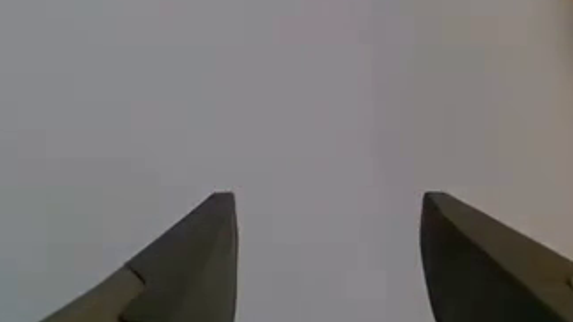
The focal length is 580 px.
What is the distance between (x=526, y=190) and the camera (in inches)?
10.00

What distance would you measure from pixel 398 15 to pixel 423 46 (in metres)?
0.018

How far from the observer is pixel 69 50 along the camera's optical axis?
0.650 ft

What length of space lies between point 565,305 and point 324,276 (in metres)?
0.145

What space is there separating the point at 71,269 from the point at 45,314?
0.015m

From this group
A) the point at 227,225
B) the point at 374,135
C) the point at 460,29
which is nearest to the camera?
the point at 227,225

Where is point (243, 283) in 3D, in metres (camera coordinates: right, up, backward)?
(-0.015, -0.041, -0.197)

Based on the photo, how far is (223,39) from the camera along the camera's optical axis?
0.221 meters

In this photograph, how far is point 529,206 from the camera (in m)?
0.252

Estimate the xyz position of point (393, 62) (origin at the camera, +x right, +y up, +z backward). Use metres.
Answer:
(0.046, 0.042, -0.248)

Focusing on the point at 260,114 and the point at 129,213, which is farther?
the point at 260,114

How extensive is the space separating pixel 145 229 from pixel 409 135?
11.4 cm

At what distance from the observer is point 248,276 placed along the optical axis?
19.9cm

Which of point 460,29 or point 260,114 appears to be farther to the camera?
point 460,29

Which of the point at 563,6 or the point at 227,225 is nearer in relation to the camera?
the point at 227,225

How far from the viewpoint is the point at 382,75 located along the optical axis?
244 mm

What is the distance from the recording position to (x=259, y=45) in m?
0.226

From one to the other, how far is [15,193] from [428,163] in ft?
0.513

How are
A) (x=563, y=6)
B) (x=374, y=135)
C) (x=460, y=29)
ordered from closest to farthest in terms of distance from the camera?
1. (x=374, y=135)
2. (x=460, y=29)
3. (x=563, y=6)

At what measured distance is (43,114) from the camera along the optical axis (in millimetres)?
189

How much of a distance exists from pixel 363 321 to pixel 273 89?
0.092 meters

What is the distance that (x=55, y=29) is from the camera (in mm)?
198

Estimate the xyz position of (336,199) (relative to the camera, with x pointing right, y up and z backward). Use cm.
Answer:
(1.9, -1.4, -22.0)
